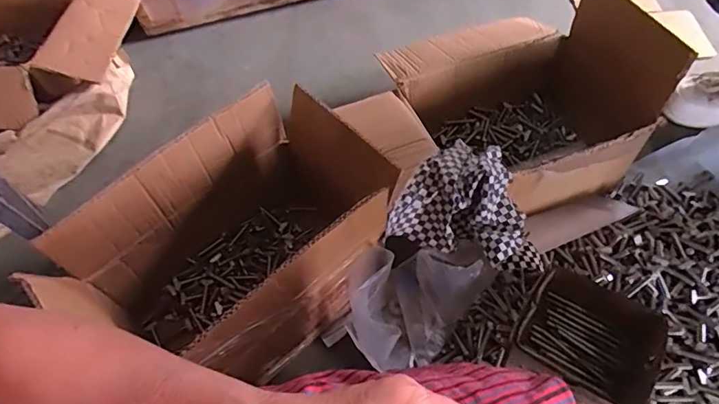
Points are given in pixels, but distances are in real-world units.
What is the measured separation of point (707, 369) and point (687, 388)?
0.040 m

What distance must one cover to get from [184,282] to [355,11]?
813 mm

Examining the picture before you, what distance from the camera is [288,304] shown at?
57.0 centimetres

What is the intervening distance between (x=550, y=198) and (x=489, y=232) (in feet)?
0.603

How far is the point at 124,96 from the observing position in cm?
98.3

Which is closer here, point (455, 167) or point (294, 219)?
point (455, 167)

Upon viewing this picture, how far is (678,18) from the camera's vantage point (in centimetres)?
111.6

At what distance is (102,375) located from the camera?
0.931 ft

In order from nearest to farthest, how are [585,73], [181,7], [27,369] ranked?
1. [27,369]
2. [585,73]
3. [181,7]

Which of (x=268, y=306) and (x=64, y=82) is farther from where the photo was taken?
(x=64, y=82)

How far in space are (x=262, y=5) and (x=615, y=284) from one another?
100.0 cm

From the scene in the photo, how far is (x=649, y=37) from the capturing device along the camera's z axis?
688 mm

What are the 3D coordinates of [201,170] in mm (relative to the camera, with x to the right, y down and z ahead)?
(-213, -42, 653)

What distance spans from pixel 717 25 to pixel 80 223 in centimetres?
140.7

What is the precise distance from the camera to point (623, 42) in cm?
74.0

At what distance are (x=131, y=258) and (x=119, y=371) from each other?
421 millimetres

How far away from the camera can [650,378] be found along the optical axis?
521mm

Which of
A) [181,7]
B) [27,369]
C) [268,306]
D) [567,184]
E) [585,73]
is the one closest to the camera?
[27,369]

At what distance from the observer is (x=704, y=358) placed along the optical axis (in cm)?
61.4

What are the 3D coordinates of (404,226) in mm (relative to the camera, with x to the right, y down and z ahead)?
(65, 35, 670)

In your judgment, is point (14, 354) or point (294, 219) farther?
point (294, 219)

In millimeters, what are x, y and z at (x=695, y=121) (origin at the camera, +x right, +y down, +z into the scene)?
(664, -159, 917)

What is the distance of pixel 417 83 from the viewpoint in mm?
826
